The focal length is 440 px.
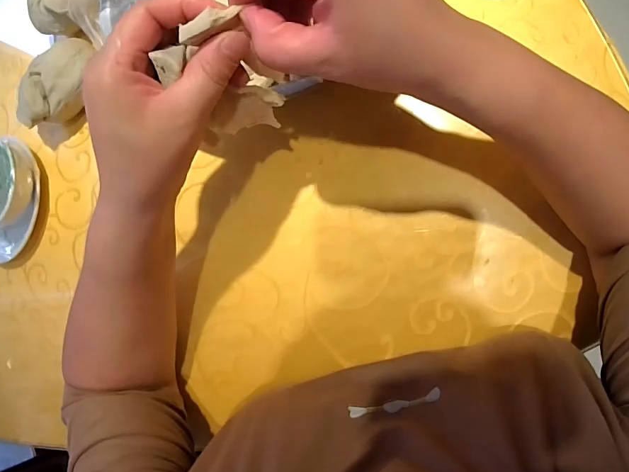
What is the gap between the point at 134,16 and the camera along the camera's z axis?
0.174 m

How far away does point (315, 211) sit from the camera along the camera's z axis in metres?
0.347

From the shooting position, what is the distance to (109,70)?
0.573 ft

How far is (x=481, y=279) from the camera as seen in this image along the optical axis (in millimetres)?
317

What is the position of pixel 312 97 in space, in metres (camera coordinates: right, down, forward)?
(-0.001, -0.113, 0.344)

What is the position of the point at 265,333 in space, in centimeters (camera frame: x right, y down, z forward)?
(-3.9, 8.1, 35.2)

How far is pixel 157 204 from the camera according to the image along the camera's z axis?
0.221 m

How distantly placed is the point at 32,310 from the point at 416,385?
0.406m

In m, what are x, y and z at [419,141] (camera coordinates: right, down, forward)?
(0.083, -0.071, 0.328)

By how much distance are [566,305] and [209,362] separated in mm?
298

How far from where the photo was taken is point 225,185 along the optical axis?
36.3cm

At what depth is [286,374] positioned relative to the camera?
344 mm

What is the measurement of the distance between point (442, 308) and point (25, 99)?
437 millimetres

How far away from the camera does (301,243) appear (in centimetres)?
34.9

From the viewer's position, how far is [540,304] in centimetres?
30.5
